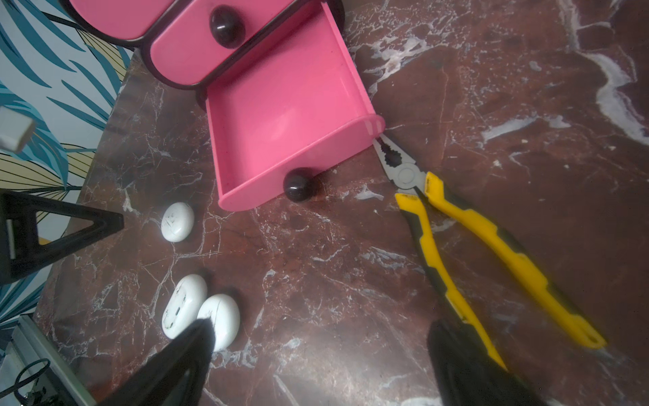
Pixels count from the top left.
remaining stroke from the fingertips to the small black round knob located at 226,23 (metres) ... 0.180
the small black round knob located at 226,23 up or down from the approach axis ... up
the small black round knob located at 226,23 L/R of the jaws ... left
